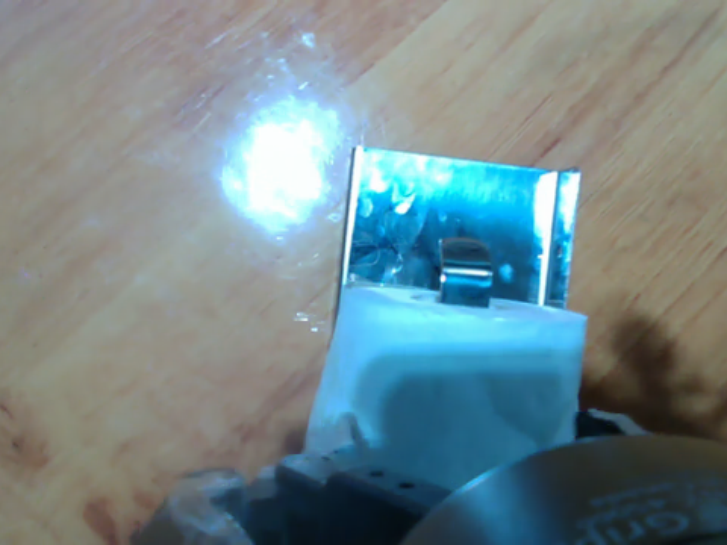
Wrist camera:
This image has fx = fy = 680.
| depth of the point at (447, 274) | 237 mm |
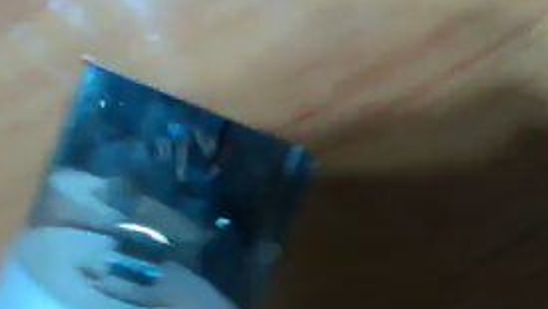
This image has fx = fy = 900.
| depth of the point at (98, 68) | 352 mm |
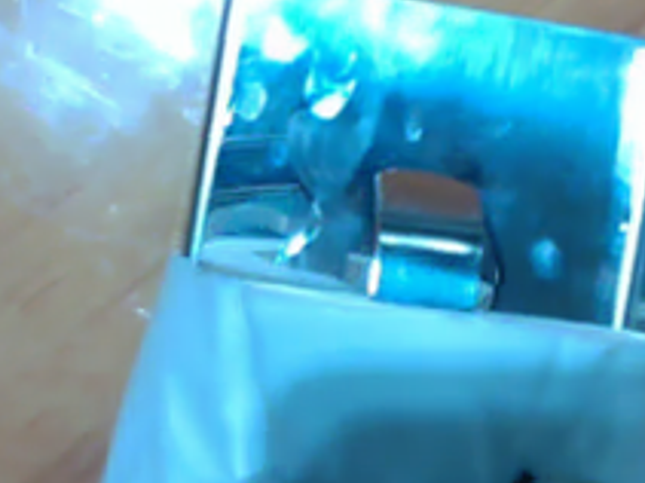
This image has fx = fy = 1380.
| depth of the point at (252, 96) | 299 mm |
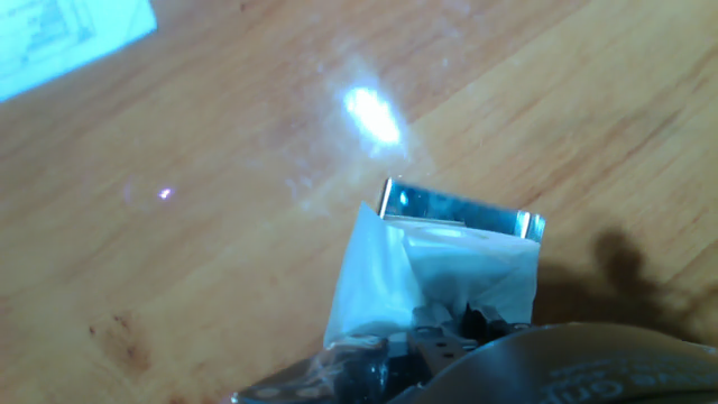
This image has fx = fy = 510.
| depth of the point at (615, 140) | 322 mm |
